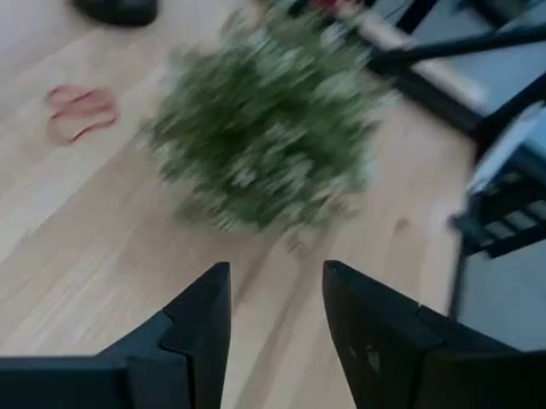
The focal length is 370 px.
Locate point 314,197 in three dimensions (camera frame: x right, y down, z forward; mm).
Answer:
(30, -5, 273)

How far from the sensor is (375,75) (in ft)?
2.12

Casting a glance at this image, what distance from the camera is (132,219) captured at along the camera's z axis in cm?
35.2

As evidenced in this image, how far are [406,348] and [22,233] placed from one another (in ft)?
1.12

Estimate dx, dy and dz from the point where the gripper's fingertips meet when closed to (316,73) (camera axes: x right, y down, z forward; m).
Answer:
(0.026, -0.102, 0.123)

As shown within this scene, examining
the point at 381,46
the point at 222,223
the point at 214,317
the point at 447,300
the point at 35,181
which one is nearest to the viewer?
the point at 214,317

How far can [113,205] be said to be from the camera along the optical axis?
13.80 inches

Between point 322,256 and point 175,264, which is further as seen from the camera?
point 322,256

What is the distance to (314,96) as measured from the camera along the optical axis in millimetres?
232

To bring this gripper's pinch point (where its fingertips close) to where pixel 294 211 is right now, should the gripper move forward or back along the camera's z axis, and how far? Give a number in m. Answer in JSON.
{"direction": "forward", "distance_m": 0.159}

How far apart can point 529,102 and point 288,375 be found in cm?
54.0

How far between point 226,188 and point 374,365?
0.20m

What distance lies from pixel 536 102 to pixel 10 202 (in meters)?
0.70

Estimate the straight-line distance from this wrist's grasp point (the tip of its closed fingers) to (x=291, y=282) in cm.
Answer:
28.7

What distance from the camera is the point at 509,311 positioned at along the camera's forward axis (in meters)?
1.70

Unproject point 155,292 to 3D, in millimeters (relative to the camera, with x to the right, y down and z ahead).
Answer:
(-108, 80, 327)

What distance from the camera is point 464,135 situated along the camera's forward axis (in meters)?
0.66

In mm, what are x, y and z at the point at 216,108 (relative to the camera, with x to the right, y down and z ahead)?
(-39, -66, 251)

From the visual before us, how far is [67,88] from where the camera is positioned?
0.39 meters

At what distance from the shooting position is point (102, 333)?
0.964 feet

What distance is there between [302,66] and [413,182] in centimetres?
37.6

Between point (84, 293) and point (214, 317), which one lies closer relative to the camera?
point (214, 317)

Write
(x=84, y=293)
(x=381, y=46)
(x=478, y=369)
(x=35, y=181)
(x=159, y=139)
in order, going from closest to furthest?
(x=478, y=369) → (x=159, y=139) → (x=84, y=293) → (x=35, y=181) → (x=381, y=46)

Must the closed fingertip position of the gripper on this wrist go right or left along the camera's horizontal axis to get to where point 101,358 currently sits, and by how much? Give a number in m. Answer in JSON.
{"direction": "left", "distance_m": 0.017}

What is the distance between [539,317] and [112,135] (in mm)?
2023

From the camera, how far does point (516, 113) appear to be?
600 millimetres
